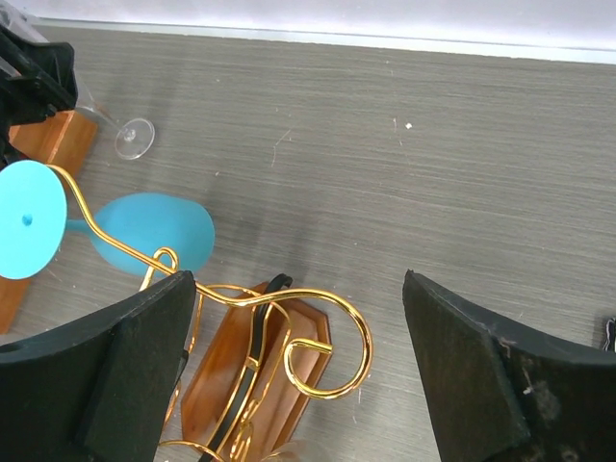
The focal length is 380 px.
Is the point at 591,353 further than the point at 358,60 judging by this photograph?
No

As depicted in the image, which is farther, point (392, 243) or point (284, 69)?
point (284, 69)

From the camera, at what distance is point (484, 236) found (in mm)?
427

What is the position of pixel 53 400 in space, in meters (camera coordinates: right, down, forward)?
(-0.044, 0.029, 0.066)

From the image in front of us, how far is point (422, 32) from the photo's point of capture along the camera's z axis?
48.9 centimetres

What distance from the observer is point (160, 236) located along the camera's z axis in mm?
318

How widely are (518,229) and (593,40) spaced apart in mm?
242

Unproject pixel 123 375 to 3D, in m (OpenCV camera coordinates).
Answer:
(-0.044, 0.034, 0.092)

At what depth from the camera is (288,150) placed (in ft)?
1.66

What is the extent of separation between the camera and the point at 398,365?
16.62 inches

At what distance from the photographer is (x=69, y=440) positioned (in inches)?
2.88

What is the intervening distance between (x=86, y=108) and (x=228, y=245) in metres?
0.35

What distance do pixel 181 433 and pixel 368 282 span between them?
0.30 metres

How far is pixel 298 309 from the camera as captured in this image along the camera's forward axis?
0.45 meters

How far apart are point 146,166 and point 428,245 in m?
0.41

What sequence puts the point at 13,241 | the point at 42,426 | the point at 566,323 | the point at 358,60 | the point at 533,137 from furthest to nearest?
the point at 358,60 > the point at 533,137 > the point at 566,323 > the point at 13,241 > the point at 42,426

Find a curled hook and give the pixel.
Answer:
[368,349]

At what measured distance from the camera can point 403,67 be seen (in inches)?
19.26
